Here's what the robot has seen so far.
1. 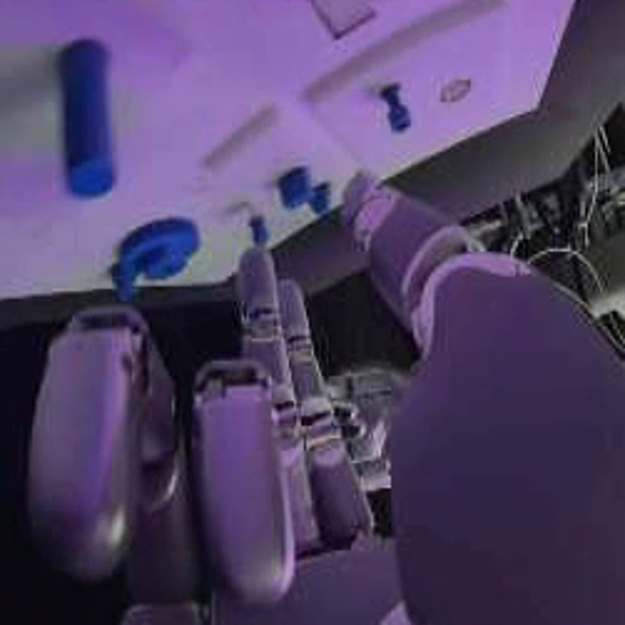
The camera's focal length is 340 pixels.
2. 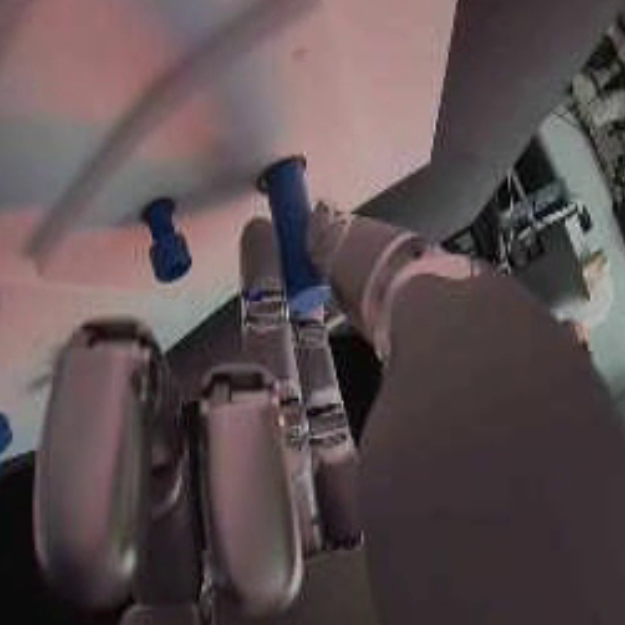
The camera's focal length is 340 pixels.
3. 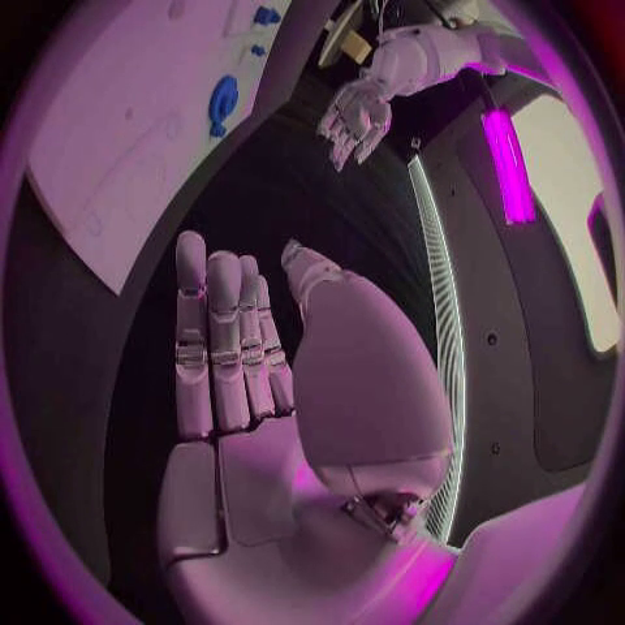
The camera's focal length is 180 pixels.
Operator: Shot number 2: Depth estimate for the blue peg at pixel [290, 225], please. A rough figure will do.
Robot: 129 mm
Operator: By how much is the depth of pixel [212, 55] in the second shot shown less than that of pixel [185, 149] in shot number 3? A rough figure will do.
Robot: 81 mm
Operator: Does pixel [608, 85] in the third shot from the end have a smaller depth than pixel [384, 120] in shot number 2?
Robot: no
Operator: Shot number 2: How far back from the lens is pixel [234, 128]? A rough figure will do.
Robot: 104 mm
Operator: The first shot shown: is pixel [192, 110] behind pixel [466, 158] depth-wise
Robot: no
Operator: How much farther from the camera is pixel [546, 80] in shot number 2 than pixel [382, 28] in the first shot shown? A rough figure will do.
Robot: 40 mm
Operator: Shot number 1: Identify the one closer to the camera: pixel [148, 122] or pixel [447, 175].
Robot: pixel [148, 122]
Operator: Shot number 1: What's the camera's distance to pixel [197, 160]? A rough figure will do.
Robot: 189 mm
